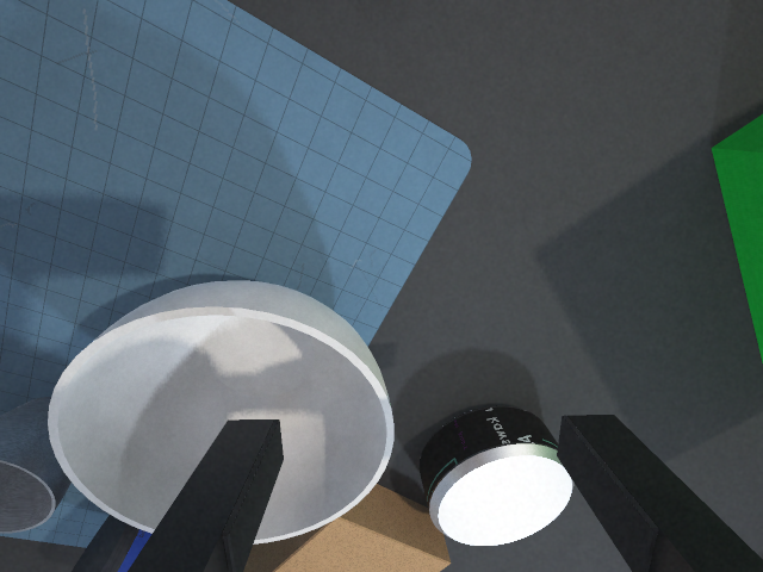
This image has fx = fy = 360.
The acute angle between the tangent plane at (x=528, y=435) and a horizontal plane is 90°.
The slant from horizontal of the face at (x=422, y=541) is 90°.
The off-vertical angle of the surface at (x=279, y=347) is 90°.
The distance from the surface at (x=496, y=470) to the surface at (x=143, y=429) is 17 cm.
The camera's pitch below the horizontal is 64°.
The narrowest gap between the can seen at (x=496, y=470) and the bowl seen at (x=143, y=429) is 5 cm.
